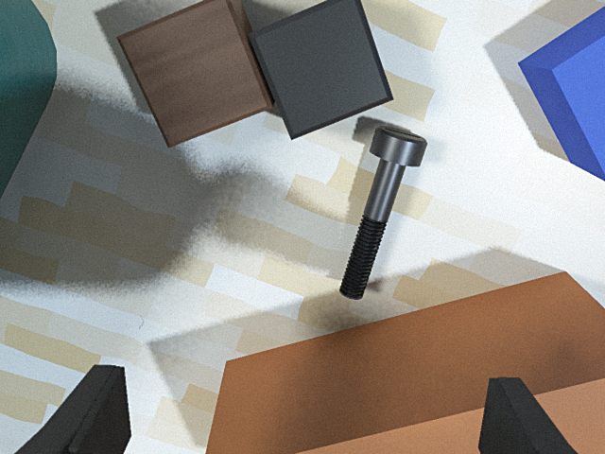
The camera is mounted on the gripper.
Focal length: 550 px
Estimate the depth separation of the block at pixel (422, 377) relative to the cube at pixel (321, 65). In mm, please. Leave out the unit.
21
How far is the bolt at pixel (380, 201) from where the picture was taken in mm? Leave out the unit.
159
Checking: how far is the surface at (25, 46) from my camera right now in mm? Leave out the unit.
138
If you measured straight from the cube at pixel (321, 65) to the block at pixel (422, 377) with a ruler, what would you get in mm? Leave out the unit.
87
